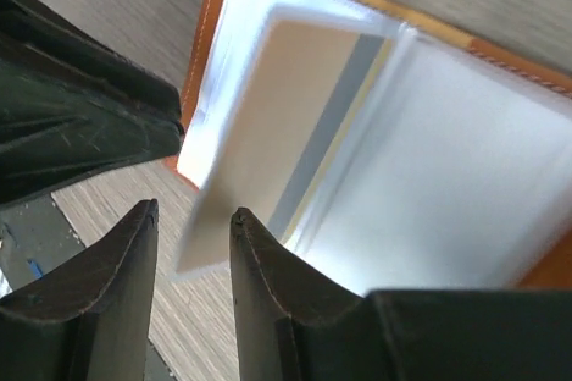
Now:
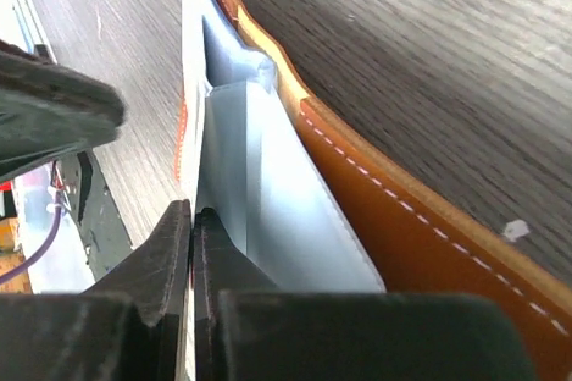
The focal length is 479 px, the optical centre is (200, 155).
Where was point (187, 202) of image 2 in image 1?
moved
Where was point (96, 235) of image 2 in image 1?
[12, 227]
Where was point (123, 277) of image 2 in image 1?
on the gripper
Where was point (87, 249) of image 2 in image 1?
out of view
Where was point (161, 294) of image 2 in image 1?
on the gripper
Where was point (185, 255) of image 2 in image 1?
on the gripper
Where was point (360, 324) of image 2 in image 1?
on the gripper
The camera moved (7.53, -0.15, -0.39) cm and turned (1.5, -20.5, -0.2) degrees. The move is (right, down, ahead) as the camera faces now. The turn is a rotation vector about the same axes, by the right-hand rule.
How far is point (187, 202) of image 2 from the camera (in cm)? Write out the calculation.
Match in image 1: it moved, so can't triangulate
Depth by eye ≈ 14.3 cm
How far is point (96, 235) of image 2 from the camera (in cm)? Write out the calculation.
Match in image 1: (12, 227)
Lens distortion: small
Without the rotation = (12, 227) rotated by (-1.5, 20.5, 0.2) degrees = (192, 234)
Parallax in x = 192 - 96 = 96 px
Pixels from centre = 192 - 200 = -8 px
Depth = (focal length × move right - pixels from centre × move ahead) / parallax = (479 × 7.53 - (-8) × (-0.39)) / 96 = (3606.87 - 3.12) / 96 = 3603.75 / 96 = 37.5 cm
